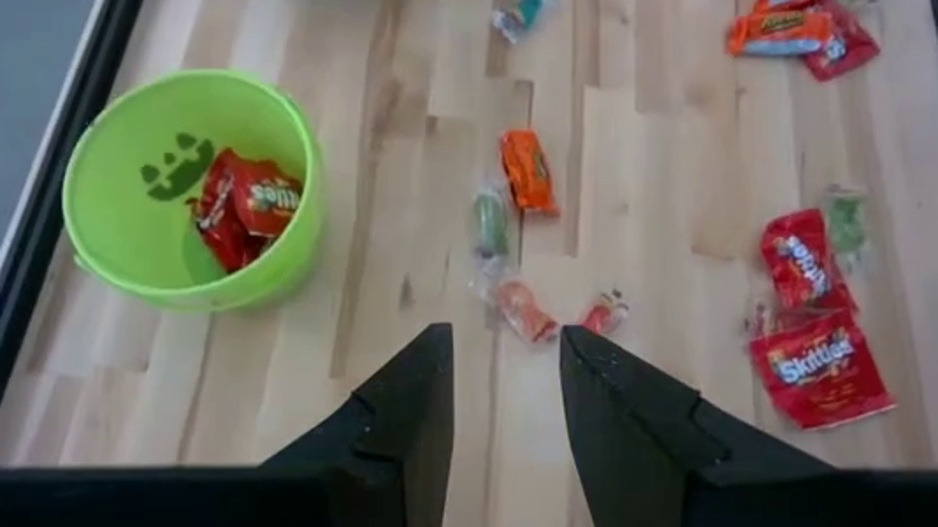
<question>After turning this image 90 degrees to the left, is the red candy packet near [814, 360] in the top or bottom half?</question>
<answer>top</answer>
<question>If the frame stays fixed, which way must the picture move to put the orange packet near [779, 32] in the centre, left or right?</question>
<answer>left</answer>
